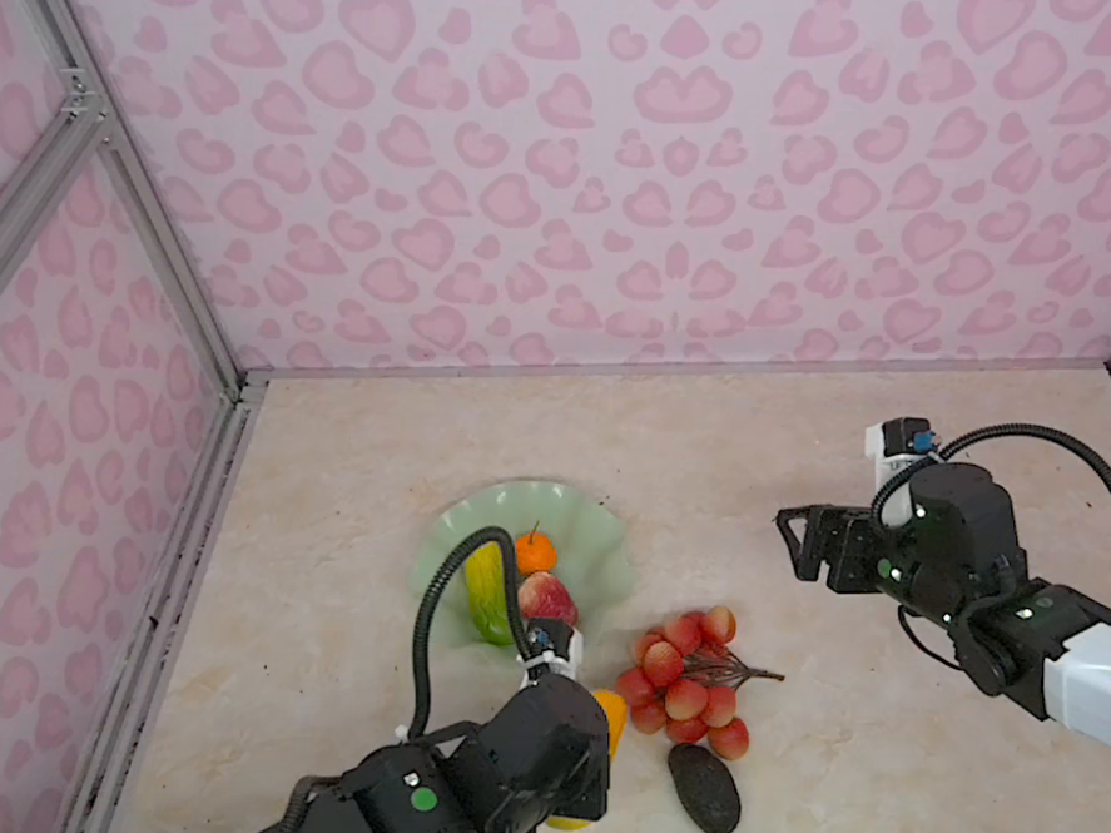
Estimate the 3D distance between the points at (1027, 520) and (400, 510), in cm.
73.1
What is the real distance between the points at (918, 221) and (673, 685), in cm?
61.7
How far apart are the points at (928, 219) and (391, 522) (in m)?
0.722
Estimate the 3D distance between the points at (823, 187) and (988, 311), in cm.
30.1
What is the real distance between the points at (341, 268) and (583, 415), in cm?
34.6
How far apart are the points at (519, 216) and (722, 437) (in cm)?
36.3
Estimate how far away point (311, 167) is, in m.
1.043
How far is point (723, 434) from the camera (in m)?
1.170
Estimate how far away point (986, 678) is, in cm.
62.5
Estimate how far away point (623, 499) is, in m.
1.111
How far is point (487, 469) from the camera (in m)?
1.135
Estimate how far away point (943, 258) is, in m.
1.144
